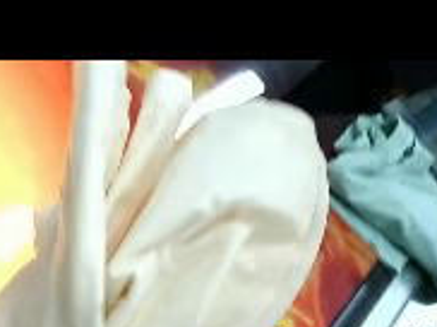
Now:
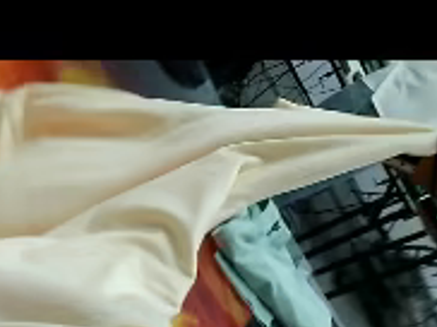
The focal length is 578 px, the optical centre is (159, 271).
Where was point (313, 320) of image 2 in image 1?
out of view
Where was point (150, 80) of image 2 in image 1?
out of view
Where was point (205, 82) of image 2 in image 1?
out of view
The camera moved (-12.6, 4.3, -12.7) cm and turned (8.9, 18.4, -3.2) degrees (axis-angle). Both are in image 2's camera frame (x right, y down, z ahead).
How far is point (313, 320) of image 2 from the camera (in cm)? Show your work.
Match in image 1: out of view, so can't triangulate
Depth by eye: about 109.6 cm
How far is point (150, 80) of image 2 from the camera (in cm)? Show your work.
Match in image 1: out of view, so can't triangulate
Depth by eye: about 103.6 cm
